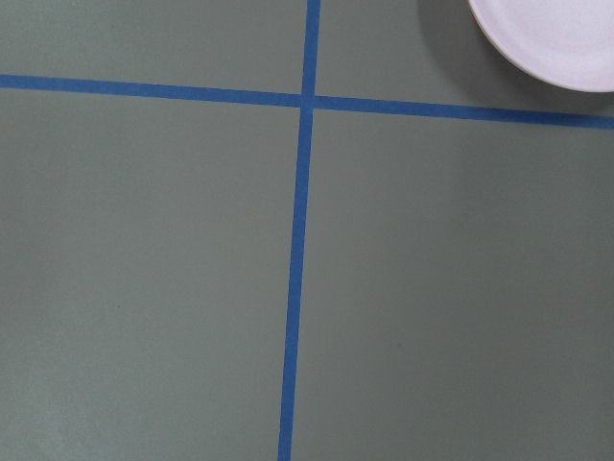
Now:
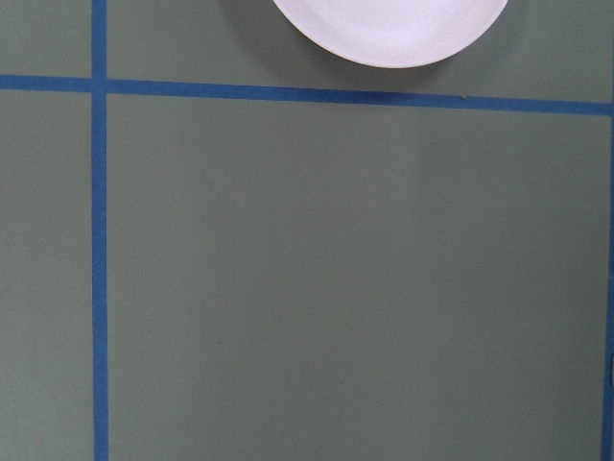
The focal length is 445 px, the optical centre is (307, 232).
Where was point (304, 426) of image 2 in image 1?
[474, 433]
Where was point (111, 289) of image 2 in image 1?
[305, 287]
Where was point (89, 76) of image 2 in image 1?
[299, 92]
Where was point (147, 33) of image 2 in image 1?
[352, 54]
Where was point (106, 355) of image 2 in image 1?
[296, 348]
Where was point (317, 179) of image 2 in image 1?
[500, 194]
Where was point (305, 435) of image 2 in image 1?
[474, 441]
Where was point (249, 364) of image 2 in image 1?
[426, 368]
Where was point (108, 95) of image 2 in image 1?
[315, 110]
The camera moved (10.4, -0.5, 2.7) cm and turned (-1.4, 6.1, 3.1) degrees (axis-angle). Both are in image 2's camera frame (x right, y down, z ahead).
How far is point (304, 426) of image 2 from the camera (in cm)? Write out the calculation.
In image 1: (474, 433)
Lens distortion: small
With the camera's turn undone = (474, 433) rotated by (1.4, -6.1, -3.1) degrees = (430, 406)
Disparity in x = 430 − 304 = 126 px
Pixels from centre = 430 − 307 = 123 px
Depth = (focal length × move right − pixels from centre × move ahead) ÷ disparity = (445 × 10.4 − 123 × 2.7) ÷ 126 = (4628 − 332.1) ÷ 126 = 4295.9 ÷ 126 = 34.1 cm
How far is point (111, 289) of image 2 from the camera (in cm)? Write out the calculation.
In image 1: (305, 287)
Lens distortion: small
With the camera's turn undone = (305, 287) rotated by (1.4, -6.1, -3.1) degrees = (260, 278)
Disparity in x = 260 − 111 = 149 px
Pixels from centre = 260 − 307 = -47 px
Depth = (focal length × move right − pixels from centre × move ahead) ÷ disparity = (445 × 10.4 − (-47) × 2.7) ÷ 149 = (4628 − (-126.9)) ÷ 149 = 4754.9 ÷ 149 = 31.9 cm
